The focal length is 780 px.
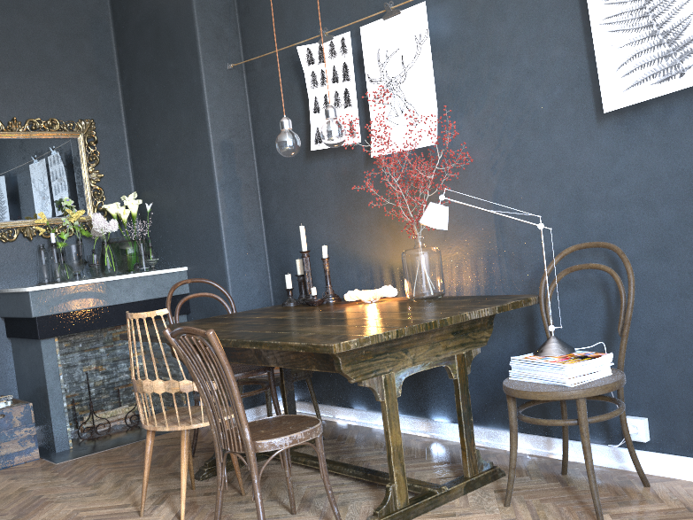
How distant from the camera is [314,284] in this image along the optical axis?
4580 mm

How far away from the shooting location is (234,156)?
4803 mm

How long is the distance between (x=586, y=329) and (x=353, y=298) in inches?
42.5

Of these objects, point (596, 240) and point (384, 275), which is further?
point (384, 275)

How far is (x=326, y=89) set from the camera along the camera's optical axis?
13.6 feet

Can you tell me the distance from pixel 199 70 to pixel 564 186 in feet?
8.09

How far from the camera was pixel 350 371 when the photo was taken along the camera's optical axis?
8.93 feet

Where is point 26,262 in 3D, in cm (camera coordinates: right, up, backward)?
(-203, -2, -508)

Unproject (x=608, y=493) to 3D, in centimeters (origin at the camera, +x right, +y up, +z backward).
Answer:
(96, -86, -285)

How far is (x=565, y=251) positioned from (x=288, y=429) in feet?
4.20

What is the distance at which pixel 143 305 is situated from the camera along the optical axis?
494cm

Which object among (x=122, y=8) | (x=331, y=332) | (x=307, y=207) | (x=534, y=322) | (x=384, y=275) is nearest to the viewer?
(x=331, y=332)

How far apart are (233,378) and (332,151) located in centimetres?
201

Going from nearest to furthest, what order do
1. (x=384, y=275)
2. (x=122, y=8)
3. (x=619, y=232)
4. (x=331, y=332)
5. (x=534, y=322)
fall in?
1. (x=331, y=332)
2. (x=619, y=232)
3. (x=534, y=322)
4. (x=384, y=275)
5. (x=122, y=8)

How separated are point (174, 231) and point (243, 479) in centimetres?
207

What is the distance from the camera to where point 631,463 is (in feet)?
10.0

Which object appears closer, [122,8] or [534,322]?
[534,322]

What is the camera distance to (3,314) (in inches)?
192

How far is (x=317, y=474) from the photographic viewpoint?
3.54m

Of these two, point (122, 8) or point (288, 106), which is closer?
point (288, 106)

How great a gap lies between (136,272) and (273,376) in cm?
168

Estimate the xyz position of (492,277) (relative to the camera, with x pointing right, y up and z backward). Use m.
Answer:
(0.66, -0.08, -3.54)

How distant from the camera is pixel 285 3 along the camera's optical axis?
449 cm
